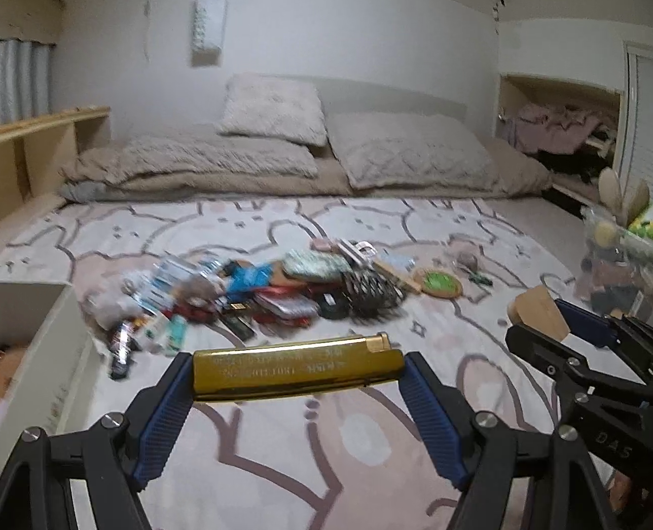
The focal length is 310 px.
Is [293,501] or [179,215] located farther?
[179,215]

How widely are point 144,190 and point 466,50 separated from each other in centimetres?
162.1

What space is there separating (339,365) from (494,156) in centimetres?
144.5

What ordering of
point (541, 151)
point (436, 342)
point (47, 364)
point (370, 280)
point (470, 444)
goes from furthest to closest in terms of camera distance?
point (541, 151) > point (370, 280) > point (436, 342) > point (47, 364) > point (470, 444)

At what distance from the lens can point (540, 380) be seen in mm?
332

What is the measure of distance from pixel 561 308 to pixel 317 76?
1316mm

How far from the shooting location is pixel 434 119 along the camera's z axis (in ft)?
3.940

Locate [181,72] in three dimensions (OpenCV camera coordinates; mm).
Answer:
(-578, -814, 1009)

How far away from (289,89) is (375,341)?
1.153m

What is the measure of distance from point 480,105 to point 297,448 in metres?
1.774

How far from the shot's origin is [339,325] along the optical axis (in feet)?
1.402

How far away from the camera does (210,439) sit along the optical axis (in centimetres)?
24.6

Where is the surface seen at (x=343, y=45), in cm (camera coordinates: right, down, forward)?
(9.9, -95.5, 111.4)

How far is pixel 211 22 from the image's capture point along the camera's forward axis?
33.89 inches

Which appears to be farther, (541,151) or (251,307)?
(541,151)

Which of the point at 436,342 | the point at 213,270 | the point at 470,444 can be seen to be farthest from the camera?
the point at 213,270

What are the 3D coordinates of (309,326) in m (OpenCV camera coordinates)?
(-0.023, 0.083, 0.420)

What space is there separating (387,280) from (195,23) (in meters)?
1.178

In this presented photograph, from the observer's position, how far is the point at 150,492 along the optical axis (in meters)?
0.179

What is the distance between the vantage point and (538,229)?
2.784ft

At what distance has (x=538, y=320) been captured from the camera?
0.156 m

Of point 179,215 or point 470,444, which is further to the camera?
point 179,215

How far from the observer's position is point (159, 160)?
789 millimetres
